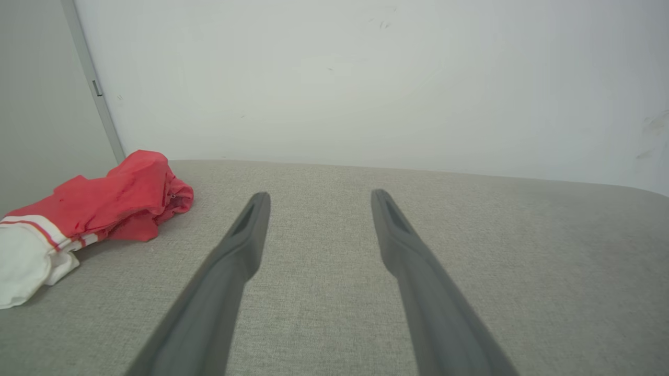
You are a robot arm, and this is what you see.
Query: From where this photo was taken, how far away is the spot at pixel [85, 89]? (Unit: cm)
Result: 55.8 centimetres or so.
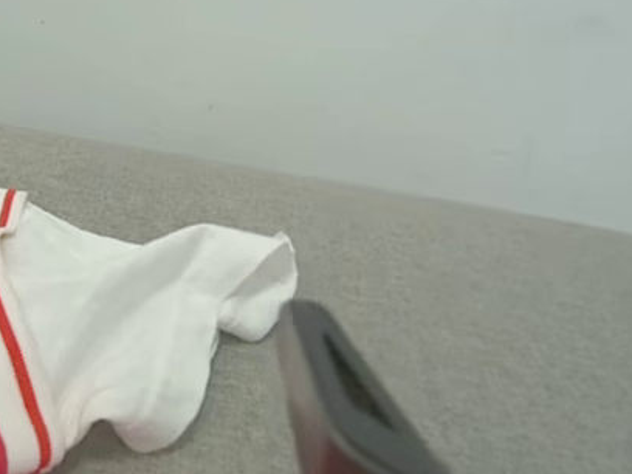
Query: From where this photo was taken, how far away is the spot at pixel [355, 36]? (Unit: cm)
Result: 55.3 centimetres or so.
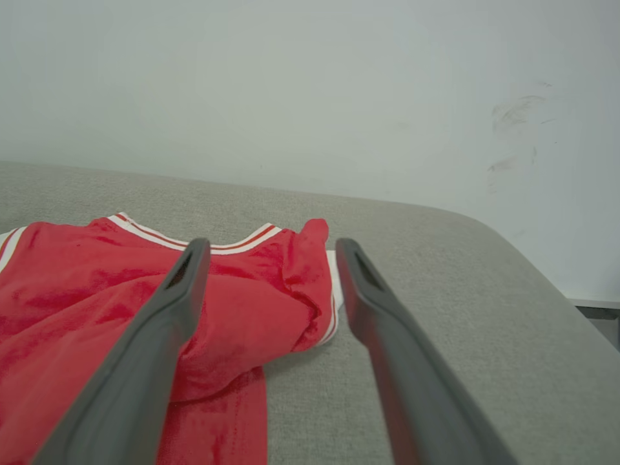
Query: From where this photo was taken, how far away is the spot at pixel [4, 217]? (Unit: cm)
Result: 25.8 centimetres or so.
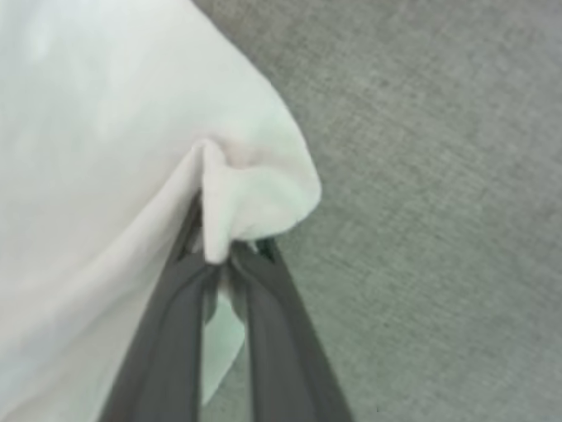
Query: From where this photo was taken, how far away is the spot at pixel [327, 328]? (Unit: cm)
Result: 11.0 centimetres or so.
